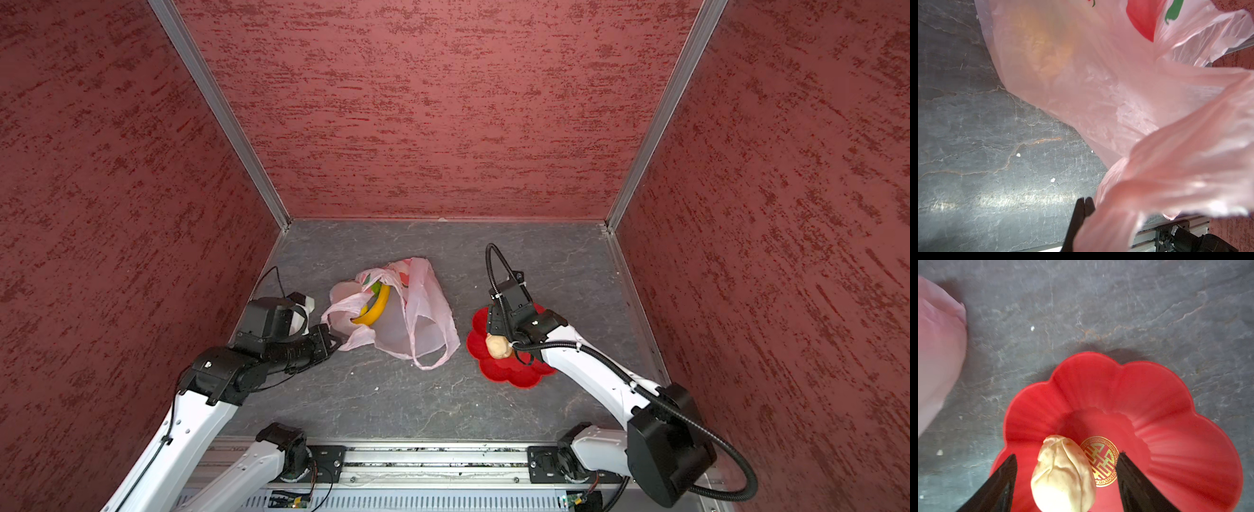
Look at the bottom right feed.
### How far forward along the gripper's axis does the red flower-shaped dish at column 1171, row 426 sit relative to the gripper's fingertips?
6.4 cm

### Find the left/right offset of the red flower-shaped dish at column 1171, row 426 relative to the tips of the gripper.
Right by 12.7 cm

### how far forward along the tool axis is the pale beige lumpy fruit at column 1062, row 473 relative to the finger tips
2.5 cm

